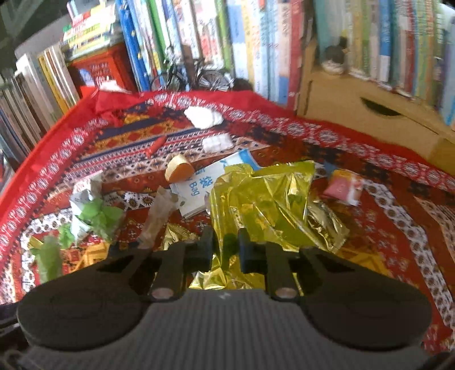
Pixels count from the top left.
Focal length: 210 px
Distance between the white tissue at (x=203, y=116) and the wooden drawer box at (x=369, y=114) please
I need it in cm. Return JSON.
=> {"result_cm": 26.0}
Pick the farther one: the white tissue or the pink packet. Return JSON.
=> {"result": "white tissue"}
From the camera, how far is the white-and-blue bag in cm? Return JSON.
=> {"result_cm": 27.2}
Tell me if the white tissue is wider than 2cm. Return JSON.
=> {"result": true}
